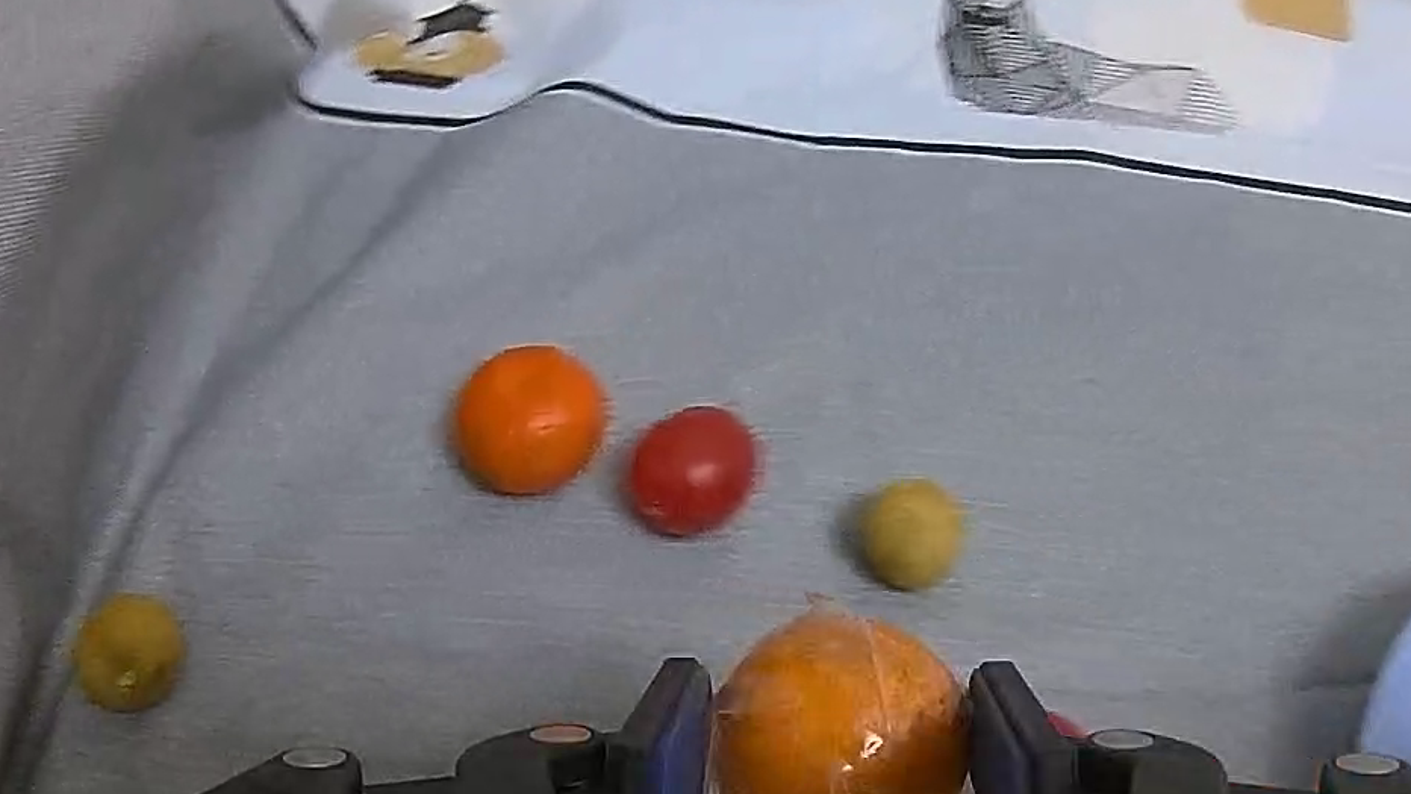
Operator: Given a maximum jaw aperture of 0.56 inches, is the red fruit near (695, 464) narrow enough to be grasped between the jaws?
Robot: Nope
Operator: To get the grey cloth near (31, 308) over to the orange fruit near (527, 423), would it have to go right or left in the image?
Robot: Right
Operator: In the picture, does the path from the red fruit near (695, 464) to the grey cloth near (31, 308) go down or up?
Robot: Up
